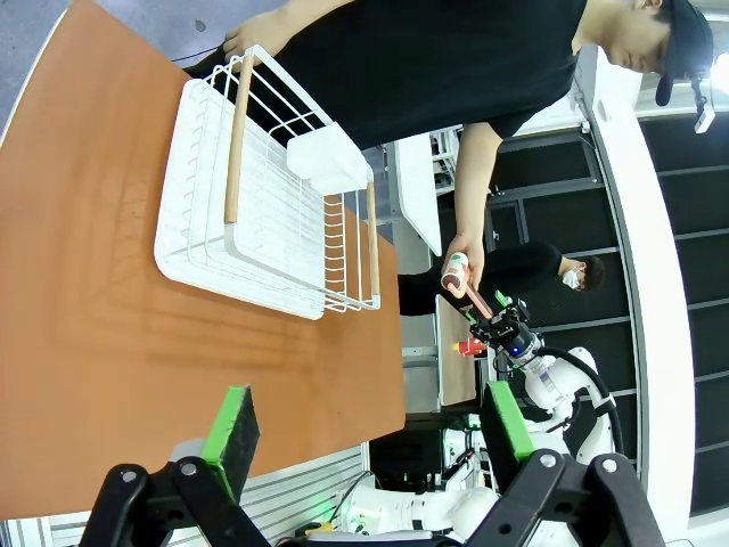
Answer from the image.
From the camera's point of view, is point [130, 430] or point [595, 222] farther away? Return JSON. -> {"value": "point [595, 222]"}
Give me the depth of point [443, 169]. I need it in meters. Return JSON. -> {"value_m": 3.11}
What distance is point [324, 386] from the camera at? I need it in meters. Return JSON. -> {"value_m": 0.80}
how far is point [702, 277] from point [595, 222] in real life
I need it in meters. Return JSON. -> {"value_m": 1.03}
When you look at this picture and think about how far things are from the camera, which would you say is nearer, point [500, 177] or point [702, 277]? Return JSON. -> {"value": "point [702, 277]"}
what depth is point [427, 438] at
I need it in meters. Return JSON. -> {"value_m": 1.78}
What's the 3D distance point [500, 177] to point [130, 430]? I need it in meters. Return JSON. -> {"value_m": 3.48}
